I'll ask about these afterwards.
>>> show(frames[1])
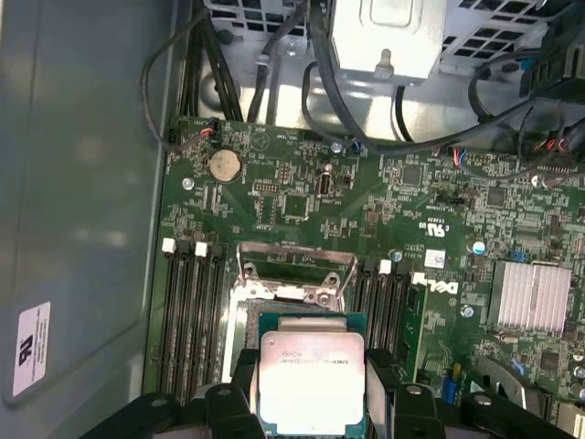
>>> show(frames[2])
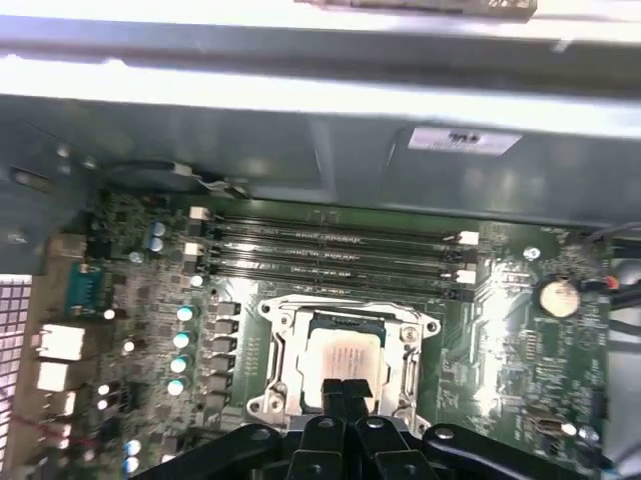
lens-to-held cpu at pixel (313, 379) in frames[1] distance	149 millimetres
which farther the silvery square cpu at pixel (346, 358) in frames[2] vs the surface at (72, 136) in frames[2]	the silvery square cpu at pixel (346, 358) in frames[2]
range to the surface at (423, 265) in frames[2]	226 millimetres
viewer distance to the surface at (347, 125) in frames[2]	119 millimetres
